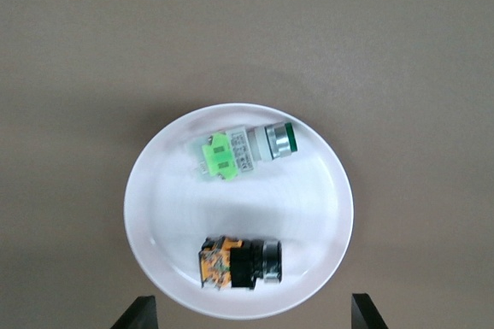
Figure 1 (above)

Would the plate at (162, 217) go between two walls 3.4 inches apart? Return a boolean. False
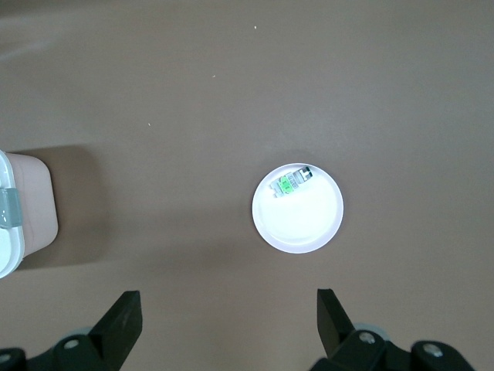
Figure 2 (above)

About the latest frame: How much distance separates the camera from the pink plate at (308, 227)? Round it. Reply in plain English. Approximately 24 inches.
